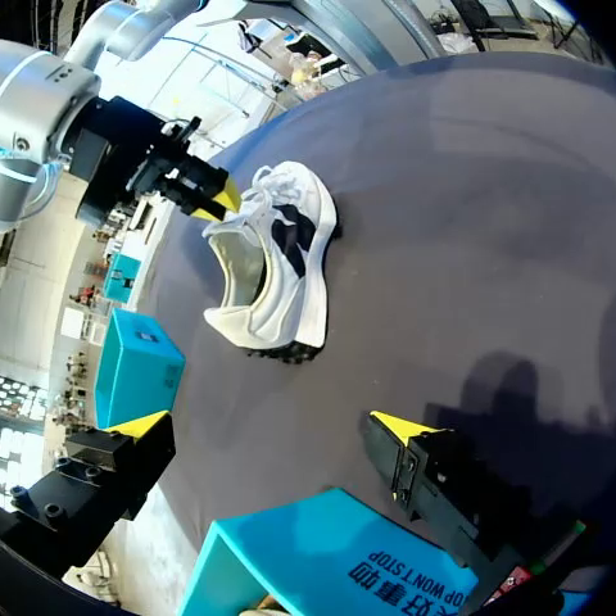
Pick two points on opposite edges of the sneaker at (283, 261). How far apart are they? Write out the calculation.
Real span ≈ 12.7 cm
Edge pixels: (215, 253), (322, 266)
Span in the image = √((322 − 215)² + (266 − 253)²) = 108 px
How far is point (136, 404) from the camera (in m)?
0.49
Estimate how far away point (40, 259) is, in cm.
520.5
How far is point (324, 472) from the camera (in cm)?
24.3
